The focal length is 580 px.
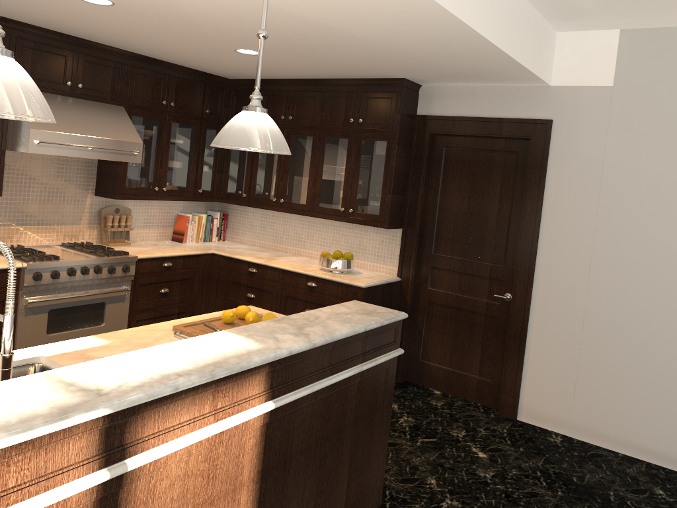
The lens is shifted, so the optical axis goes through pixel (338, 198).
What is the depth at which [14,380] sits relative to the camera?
1.61 m

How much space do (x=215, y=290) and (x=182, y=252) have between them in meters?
0.54

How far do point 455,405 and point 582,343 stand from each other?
1.12 metres

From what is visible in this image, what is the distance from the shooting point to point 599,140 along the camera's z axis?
167 inches

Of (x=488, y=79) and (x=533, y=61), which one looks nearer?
(x=533, y=61)

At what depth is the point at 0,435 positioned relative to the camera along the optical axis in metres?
1.31

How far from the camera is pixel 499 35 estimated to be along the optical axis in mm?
3425

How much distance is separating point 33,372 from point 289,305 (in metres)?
2.84

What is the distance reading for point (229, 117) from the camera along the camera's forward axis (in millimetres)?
5903

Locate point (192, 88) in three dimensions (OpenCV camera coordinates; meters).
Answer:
(-1.39, -1.04, 5.53)

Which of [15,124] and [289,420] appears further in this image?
[15,124]

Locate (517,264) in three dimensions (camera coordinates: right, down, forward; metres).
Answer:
(1.40, 0.51, 4.55)

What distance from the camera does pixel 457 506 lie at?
127 inches

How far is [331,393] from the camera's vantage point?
8.14 feet

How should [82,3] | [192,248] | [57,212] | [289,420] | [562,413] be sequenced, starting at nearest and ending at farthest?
[289,420] < [82,3] < [562,413] < [57,212] < [192,248]

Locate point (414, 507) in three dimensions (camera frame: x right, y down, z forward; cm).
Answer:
(41, 167, 316)

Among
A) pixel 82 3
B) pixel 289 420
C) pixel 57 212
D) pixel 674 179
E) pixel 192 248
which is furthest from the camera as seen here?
pixel 192 248

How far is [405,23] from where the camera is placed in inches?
123

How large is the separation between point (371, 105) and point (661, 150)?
2.22 metres

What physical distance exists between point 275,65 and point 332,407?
10.3ft

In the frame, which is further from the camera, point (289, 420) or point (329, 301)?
point (329, 301)

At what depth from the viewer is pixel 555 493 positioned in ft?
11.4

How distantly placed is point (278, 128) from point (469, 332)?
3225 mm
